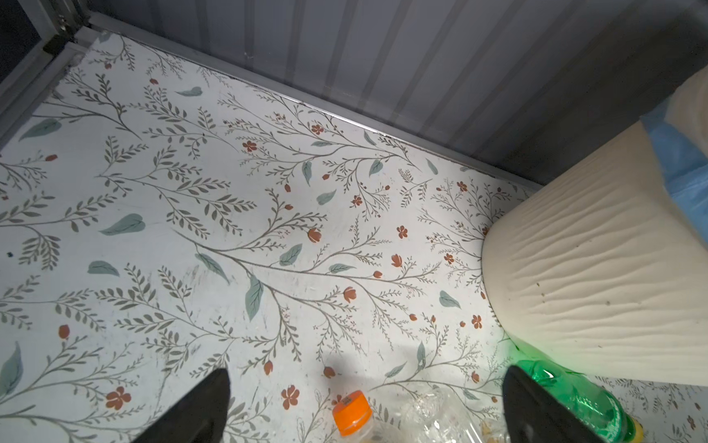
How much deeper does the spot at column 404, row 187 sit in the image than the spot at column 208, row 329? Answer in a sentence.
Answer:
My estimate is 0.14 m.
How far does the spot at column 416, row 403 sit from the spot at column 334, row 356? Tell me briefly.
Answer:
About 0.10 m.
depth from camera for the spot at column 660, row 7
Answer in a sentence.
Answer:
The depth is 0.28 m.
The spot at column 416, row 403 — depth? Tell me briefly.
Answer:
Roughly 0.28 m.
Can you measure the spot at column 208, row 329 to the spot at column 660, row 7? Answer in a sentence.
Answer:
The distance is about 0.55 m.
Need depth of the spot at column 402, row 332 from the camera. Tell me briefly.
Answer:
Roughly 0.31 m.
Compute the depth of the spot at column 334, row 356 in camera coordinates. Tell me briefly.
Answer:
0.27 m, roughly.
What distance separates the spot at column 189, row 241 from the camera? Answer in a sentence.
Answer:
It's roughly 0.27 m from the lens.
